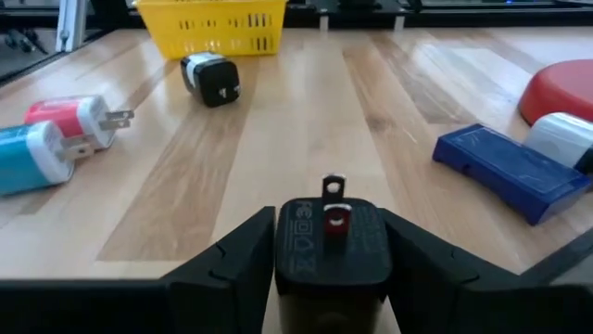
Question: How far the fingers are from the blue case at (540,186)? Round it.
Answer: 10cm

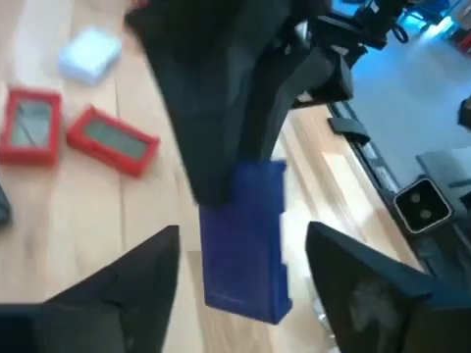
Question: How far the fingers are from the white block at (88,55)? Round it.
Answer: 25cm

